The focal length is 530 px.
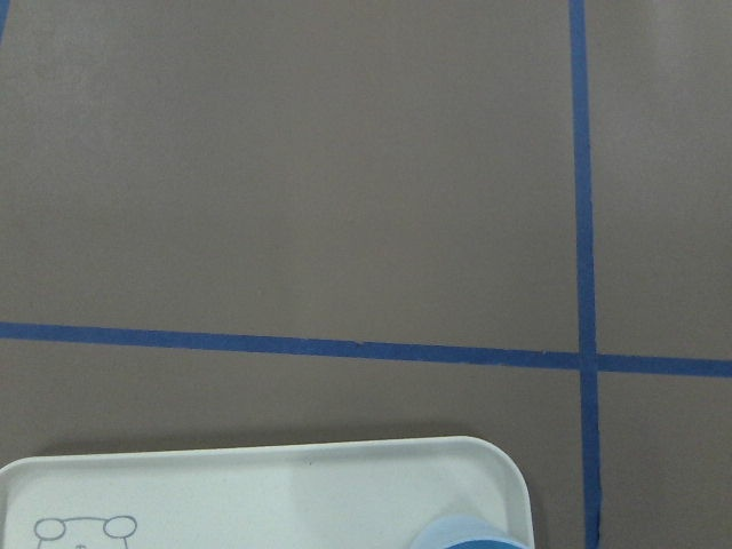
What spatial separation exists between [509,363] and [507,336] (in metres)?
0.015

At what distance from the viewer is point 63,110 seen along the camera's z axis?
35.4 centimetres

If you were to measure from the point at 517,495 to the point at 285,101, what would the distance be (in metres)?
0.277

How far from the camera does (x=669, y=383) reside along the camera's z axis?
0.992 ft

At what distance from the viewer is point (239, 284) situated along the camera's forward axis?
12.79 inches

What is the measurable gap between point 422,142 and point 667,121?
6.08 inches

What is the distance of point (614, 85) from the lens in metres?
0.341

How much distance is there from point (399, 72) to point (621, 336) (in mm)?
215

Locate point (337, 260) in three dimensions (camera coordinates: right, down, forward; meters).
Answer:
(-0.018, -0.011, 0.325)

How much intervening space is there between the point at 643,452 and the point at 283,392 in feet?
0.674

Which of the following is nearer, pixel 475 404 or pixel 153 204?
pixel 475 404

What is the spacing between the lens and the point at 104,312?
325 millimetres

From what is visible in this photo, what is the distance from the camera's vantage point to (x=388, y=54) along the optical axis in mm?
352

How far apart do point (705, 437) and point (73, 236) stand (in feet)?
1.291

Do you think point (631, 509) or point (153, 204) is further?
point (153, 204)

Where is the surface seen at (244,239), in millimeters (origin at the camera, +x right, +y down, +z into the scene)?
(-76, -24, 330)

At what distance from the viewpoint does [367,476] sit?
29.5 centimetres

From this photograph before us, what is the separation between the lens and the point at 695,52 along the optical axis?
34.3 centimetres

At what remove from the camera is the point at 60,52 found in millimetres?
363

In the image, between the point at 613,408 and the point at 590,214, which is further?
the point at 590,214

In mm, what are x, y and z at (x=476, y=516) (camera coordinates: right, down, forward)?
(60, 130, 289)
